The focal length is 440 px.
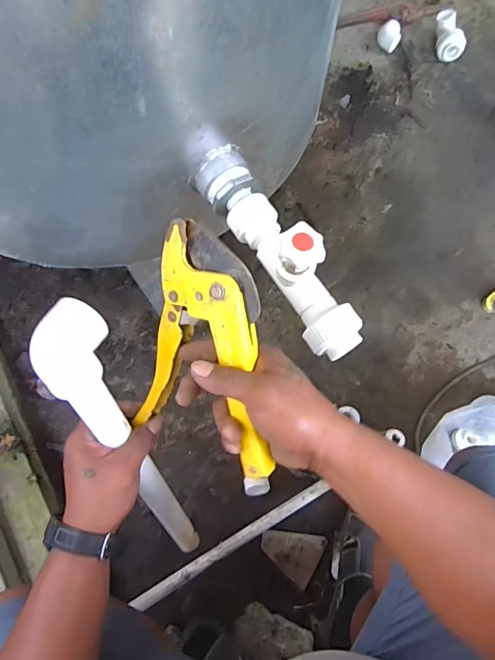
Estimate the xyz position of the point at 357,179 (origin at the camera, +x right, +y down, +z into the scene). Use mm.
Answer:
(249, -340, 989)

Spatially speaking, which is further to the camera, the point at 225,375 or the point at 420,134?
the point at 420,134

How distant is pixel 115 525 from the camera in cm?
40.8

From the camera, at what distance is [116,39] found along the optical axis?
0.35m

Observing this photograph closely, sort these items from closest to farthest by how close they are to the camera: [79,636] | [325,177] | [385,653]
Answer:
1. [79,636]
2. [385,653]
3. [325,177]

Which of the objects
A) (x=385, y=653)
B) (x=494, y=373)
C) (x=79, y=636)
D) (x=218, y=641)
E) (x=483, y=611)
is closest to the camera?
(x=483, y=611)

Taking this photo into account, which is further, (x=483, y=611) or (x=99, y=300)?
(x=99, y=300)

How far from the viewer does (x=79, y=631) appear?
0.38 metres

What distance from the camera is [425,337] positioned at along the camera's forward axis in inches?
34.78

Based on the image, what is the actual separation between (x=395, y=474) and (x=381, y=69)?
43.02 inches

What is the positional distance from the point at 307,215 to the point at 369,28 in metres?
0.55

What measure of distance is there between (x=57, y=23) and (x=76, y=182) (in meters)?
0.19

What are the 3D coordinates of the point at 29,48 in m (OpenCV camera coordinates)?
(-0.169, -0.218, 0.340)

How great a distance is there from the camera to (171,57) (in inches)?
15.20

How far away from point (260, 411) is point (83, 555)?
0.22m

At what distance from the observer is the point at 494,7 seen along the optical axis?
1121 millimetres

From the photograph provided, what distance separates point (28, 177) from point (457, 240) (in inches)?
33.19

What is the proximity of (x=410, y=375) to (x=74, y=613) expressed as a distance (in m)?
0.69

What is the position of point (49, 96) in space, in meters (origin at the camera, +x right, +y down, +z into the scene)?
(-0.172, -0.203, 0.382)

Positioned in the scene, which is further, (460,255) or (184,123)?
(460,255)

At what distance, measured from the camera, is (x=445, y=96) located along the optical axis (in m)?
1.06

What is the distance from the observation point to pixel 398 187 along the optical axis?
987mm

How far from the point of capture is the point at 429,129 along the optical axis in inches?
40.29
